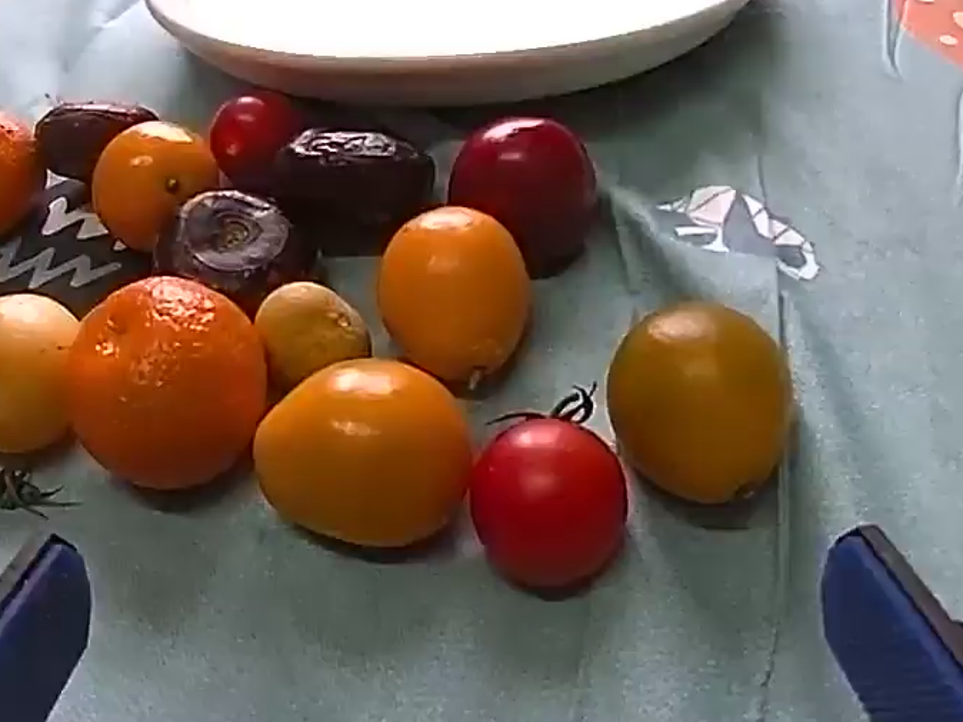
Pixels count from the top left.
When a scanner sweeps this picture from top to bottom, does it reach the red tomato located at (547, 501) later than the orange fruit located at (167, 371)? Yes.
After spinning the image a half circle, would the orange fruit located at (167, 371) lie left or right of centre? Right.
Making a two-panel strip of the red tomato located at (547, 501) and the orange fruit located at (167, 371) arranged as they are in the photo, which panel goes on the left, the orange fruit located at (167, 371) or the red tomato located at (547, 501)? The orange fruit.
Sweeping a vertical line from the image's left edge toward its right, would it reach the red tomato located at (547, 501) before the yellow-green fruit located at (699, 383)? Yes.
